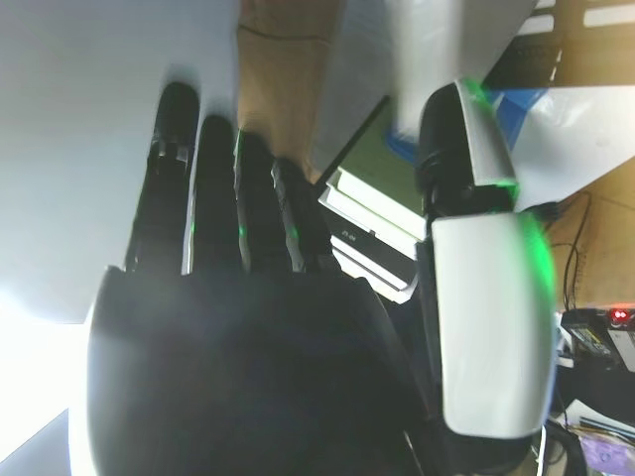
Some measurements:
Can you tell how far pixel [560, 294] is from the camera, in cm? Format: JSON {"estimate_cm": 72.6}
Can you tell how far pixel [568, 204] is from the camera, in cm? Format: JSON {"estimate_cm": 78.3}
